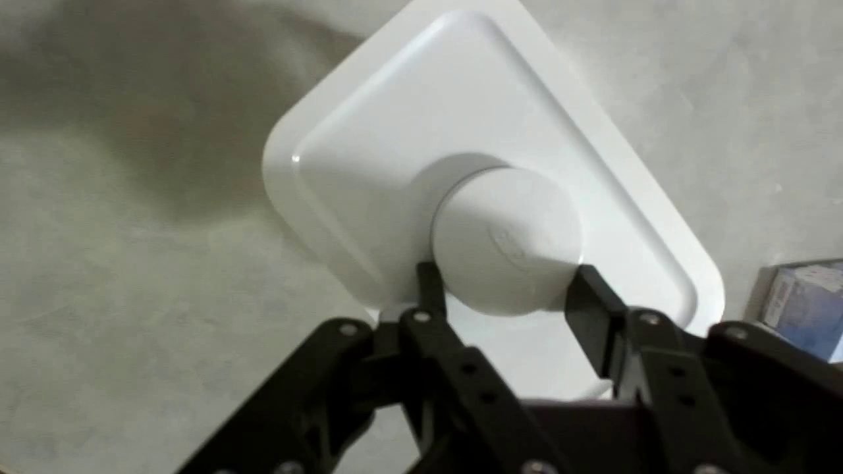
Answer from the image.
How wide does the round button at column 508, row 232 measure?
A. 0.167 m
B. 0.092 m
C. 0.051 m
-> C
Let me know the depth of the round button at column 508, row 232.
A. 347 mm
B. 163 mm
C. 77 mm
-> B
